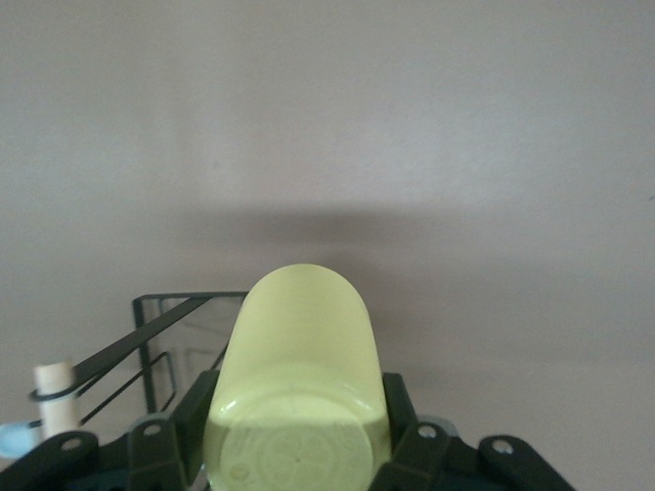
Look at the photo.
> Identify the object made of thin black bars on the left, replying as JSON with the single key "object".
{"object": "wire rack"}
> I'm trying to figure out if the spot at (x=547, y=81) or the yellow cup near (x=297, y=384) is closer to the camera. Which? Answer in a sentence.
I'd say the yellow cup near (x=297, y=384).
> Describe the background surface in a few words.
plain, light grey, slightly shiny surface
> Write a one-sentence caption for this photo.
A black gripper holds a pale yellow cup near a black wire rack.
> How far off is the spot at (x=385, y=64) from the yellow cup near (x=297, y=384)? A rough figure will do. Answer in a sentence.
It comes to 0.27 m.
